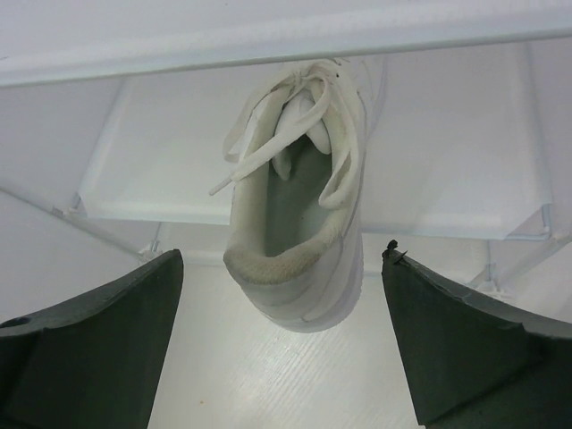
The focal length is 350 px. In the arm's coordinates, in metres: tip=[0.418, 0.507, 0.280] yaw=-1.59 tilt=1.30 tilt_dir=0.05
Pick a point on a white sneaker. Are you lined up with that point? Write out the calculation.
White sneaker: at (292, 255)
Where the gripper would land if lowered vertically: (281, 255)
Gap right in the picture: about 0.005 m
Gap up in the picture: about -0.001 m
Picture right, in the arm's axes = (cos(yaw), sin(yaw)) = (cos(-1.59), sin(-1.59)) = (-0.019, -1.000)
Picture up, in the arm's axes = (-sin(yaw), cos(yaw)) = (1.000, -0.019)
Move = gap right * picture right + gap up * picture up = 0.005 * (-0.019, -1.000) + (-0.001) * (1.000, -0.019) = (-0.001, -0.005) m
New position = tip + move = (0.418, 0.507) + (-0.001, -0.005) = (0.417, 0.502) m
Distance to move = sqrt((-0.001)^2 + (-0.005)^2) = 0.005 m
Lined up (within 0.02 m)? 0.005 < 0.02, so yes
